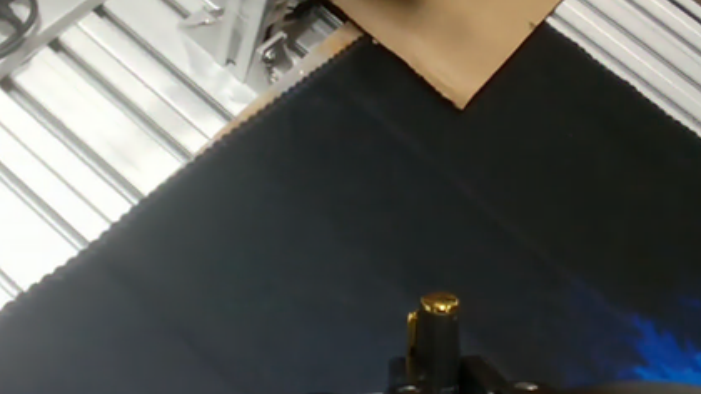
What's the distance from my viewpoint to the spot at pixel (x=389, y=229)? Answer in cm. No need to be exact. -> 50 centimeters.
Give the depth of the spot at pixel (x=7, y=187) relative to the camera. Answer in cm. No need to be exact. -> 43 centimeters.
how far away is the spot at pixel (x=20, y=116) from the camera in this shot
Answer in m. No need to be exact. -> 0.46 meters.
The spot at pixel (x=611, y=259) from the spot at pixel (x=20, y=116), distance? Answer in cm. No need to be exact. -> 41 centimeters.
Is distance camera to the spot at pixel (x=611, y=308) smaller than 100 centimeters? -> Yes.
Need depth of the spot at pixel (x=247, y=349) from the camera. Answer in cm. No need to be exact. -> 42 centimeters.
